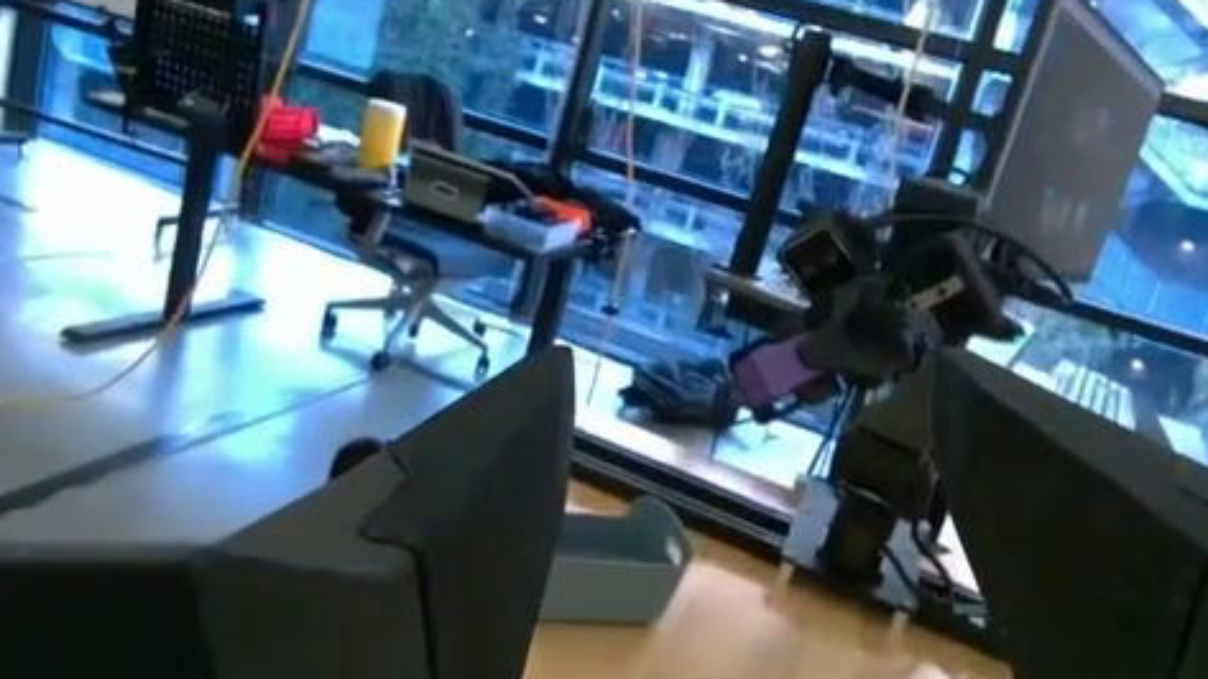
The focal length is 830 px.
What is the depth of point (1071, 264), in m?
1.301
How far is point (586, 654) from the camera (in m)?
0.584
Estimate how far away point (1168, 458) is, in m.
0.072
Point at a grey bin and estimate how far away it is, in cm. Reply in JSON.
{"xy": [606, 567], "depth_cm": 60.1}
